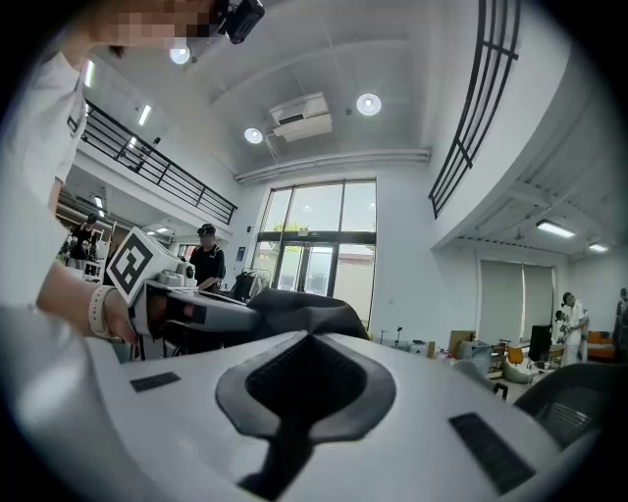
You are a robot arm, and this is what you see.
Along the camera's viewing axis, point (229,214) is 449.5 cm out.
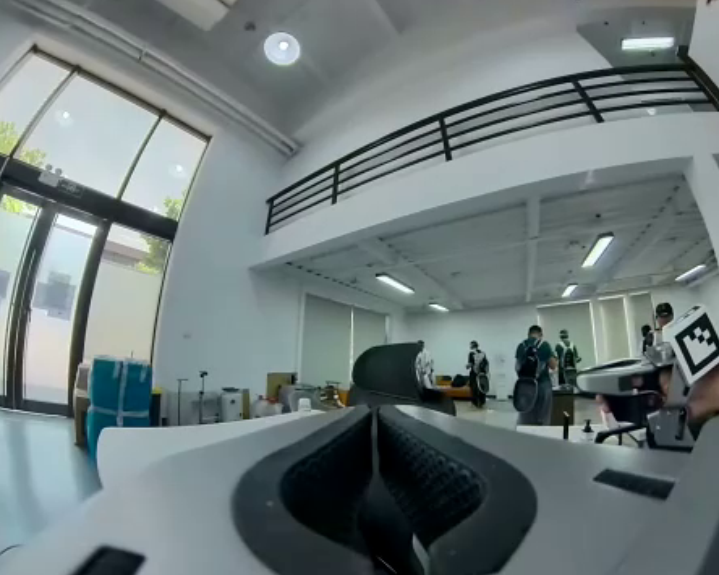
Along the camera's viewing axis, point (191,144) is 310.8 cm out.
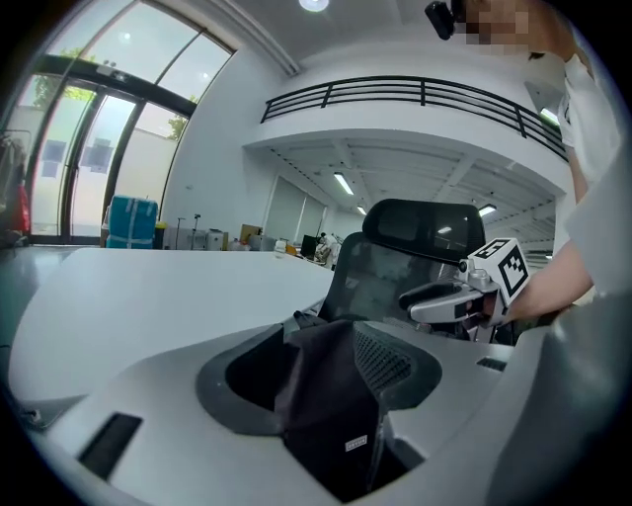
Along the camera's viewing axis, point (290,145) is 263.1 cm out.
